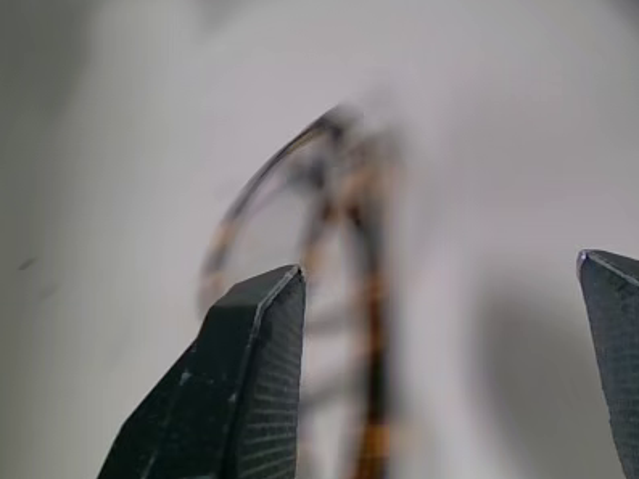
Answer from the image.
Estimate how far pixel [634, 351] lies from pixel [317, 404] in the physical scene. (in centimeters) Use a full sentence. Measured in 3D, the distance from pixel [317, 404] to pixel [634, 351] is 7.4 centimeters.
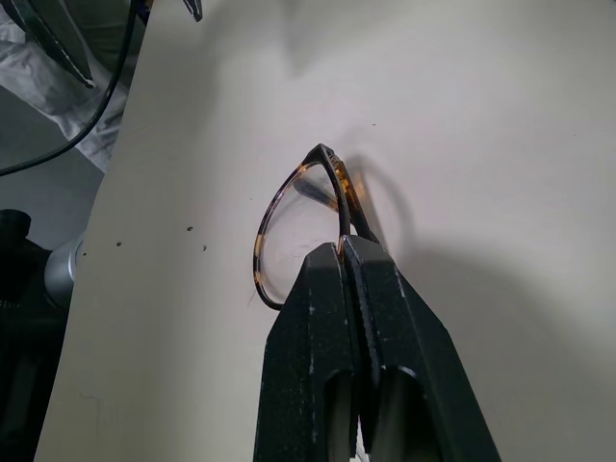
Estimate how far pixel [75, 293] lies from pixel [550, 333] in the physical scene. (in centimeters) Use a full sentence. Measured in 3D, the distance from pixel [550, 333] to pixel [75, 293] is 18.2 centimeters.
